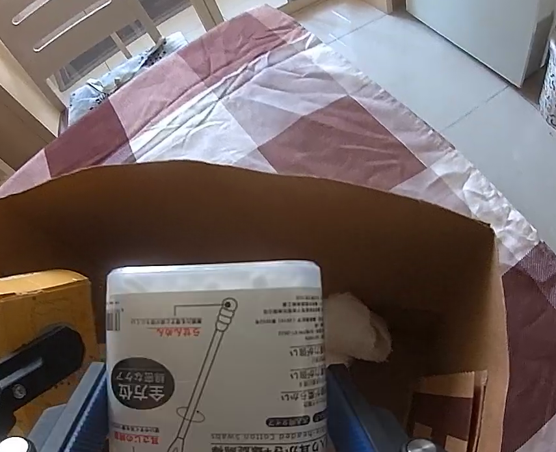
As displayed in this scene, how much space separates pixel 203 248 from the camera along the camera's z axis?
0.654ft

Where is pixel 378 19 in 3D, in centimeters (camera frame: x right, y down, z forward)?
(44.4, -86.2, 148.4)

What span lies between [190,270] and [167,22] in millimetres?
2055

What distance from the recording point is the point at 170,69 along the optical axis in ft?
1.432

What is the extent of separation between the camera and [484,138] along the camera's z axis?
1142 millimetres

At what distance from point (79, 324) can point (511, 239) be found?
290 mm

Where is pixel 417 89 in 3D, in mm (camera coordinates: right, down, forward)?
(496, -475, 1278)

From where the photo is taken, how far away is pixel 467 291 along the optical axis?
0.444 feet

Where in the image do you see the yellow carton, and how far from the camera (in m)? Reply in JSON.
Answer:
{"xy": [24, 313], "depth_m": 0.125}

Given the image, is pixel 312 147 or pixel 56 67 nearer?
pixel 312 147

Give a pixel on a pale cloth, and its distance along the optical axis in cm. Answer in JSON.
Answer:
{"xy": [357, 325], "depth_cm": 18.6}

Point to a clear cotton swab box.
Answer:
(214, 397)

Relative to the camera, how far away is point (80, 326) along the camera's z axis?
146 millimetres

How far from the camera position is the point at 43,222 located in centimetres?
18.7

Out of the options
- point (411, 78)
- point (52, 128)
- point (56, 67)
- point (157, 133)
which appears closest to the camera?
point (157, 133)

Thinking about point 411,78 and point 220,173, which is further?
point 411,78

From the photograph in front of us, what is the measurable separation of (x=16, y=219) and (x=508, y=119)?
138.7cm

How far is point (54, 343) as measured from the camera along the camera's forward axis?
128 millimetres

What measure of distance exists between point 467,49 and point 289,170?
52.74 inches

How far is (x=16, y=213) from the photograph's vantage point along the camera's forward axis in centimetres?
17.7

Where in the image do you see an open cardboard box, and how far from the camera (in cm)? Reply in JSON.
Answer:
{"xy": [224, 202], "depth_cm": 16.1}
